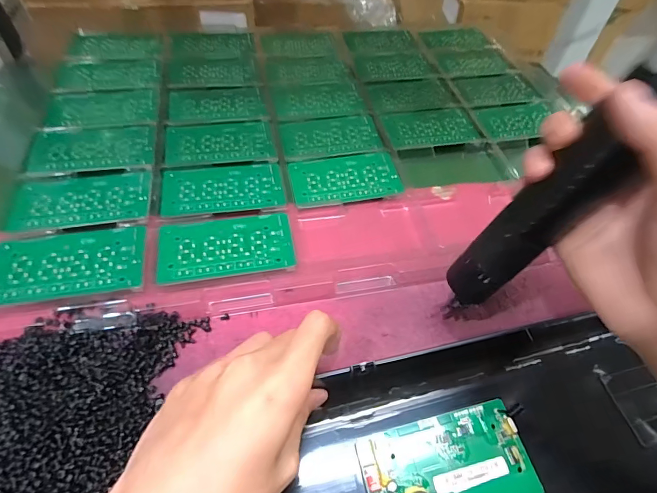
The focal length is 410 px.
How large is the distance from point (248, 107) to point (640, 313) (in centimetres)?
41.7

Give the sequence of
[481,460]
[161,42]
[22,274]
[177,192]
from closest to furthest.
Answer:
[481,460] → [22,274] → [177,192] → [161,42]

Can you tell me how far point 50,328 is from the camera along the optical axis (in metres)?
0.301

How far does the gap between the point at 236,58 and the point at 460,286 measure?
0.423m

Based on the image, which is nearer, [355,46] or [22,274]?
[22,274]

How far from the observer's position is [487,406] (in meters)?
0.277

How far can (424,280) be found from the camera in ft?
1.127

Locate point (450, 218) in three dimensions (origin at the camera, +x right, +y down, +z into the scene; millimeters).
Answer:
(116, -27, 379)

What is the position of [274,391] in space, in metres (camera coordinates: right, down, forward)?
(-0.026, 0.071, 0.202)

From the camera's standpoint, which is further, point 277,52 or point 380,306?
point 277,52

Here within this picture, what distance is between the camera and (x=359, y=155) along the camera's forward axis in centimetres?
42.2

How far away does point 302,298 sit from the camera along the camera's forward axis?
0.329m

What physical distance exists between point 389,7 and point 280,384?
1.616 metres

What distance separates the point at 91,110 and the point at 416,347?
0.403 meters

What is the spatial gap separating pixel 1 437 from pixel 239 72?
424 millimetres

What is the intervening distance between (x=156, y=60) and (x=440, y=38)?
1.313ft

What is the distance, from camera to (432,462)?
0.835 feet

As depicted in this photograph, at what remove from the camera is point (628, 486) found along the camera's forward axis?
0.284m

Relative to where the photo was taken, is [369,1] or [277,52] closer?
[277,52]

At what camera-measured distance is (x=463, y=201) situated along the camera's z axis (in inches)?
15.59

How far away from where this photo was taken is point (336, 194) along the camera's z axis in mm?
393

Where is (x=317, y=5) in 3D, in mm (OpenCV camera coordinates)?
(-34, -844, 1433)

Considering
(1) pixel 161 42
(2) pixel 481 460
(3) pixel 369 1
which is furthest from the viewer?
(3) pixel 369 1
